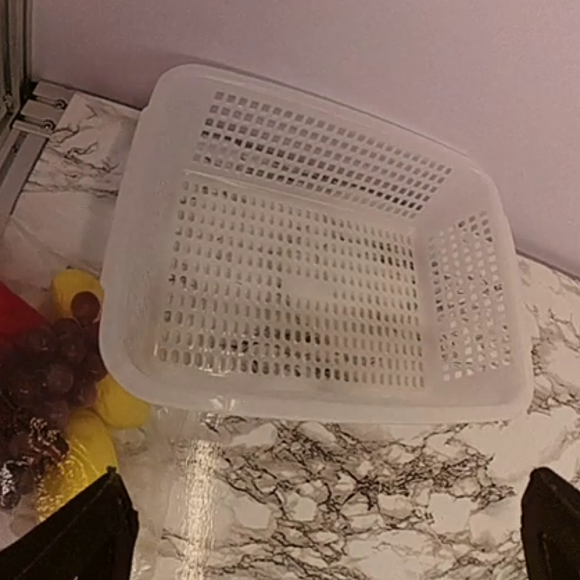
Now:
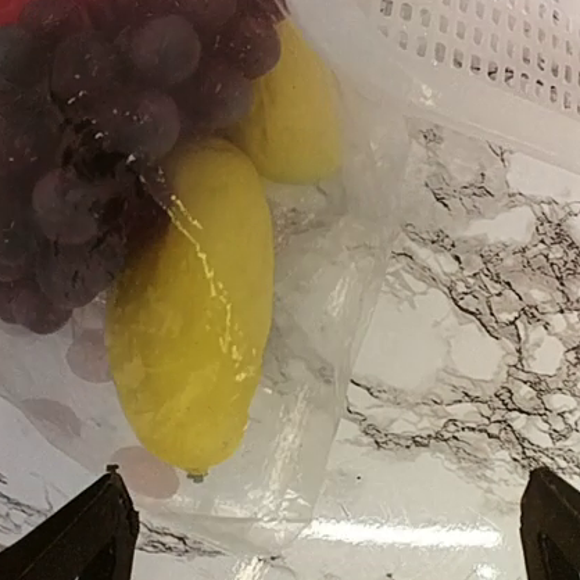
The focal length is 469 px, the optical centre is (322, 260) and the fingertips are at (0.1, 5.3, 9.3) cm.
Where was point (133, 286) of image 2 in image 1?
[52, 485]
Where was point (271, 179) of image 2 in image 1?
[113, 427]
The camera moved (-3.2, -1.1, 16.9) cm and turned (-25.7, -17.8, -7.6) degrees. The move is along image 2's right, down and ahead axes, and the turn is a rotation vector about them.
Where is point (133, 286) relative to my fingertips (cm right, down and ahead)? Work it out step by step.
In image 1: (52, 485)
Lens distortion: too large to triangulate
Depth by eye: about 13.6 cm
Right of the camera: about -5.8 cm
Down from the camera: about 0.8 cm
From the fingertips = (right, down, depth) - fingertips = (-5.8, 0.8, 13.6) - (0.1, 5.3, 9.3) = (-5.9, -4.5, 4.3) cm
Between the fingers? no
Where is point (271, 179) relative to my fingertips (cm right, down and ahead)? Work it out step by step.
In image 1: (113, 427)
Lens distortion: too large to triangulate
Depth by eye: about 17.7 cm
Right of the camera = (x - centre x) * depth / focal length = (271 - 322) * 17.7 / 469 = -1.9 cm
Down from the camera = (y - centre y) * depth / focal length = (179 - 260) * 17.7 / 469 = -3.1 cm
From the fingertips = (right, down, depth) - fingertips = (-1.9, -3.1, 17.7) - (0.1, 5.3, 9.3) = (-2.0, -8.4, 8.4) cm
Between the fingers? no
